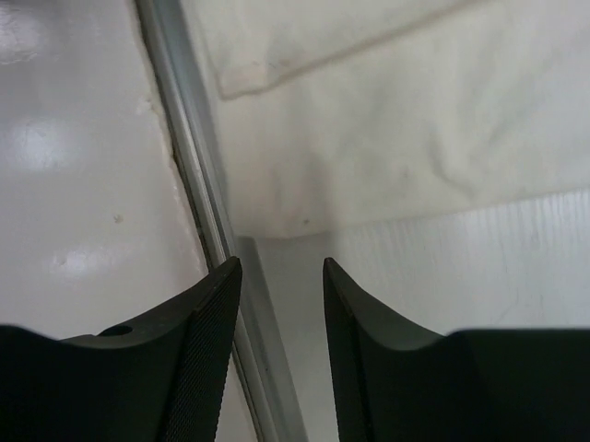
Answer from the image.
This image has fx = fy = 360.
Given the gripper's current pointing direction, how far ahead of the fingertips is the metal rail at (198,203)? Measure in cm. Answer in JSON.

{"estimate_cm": 5.2}

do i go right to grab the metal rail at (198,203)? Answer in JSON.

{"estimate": false}

